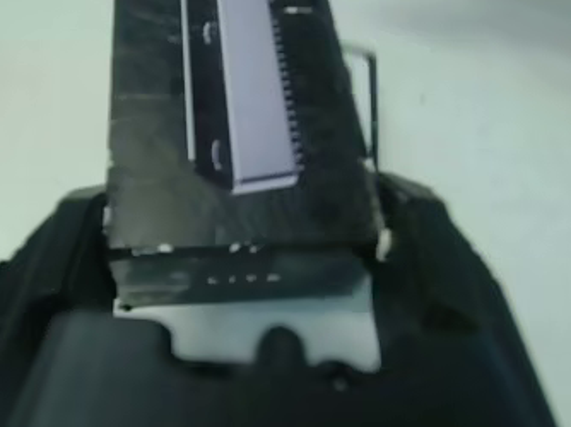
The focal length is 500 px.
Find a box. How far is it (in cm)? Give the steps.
Pixel: (241, 188)
Opposite edges: (111, 105), (353, 105)
Apparent size = 353 - 111 = 242 px
True size ≈ 4.9 cm
Distance = focal length * true size / apparent size = 500 * 4.9 / 242 = 10.1 cm
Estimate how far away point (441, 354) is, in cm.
5.7
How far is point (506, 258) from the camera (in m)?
0.192
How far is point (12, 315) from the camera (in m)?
0.070
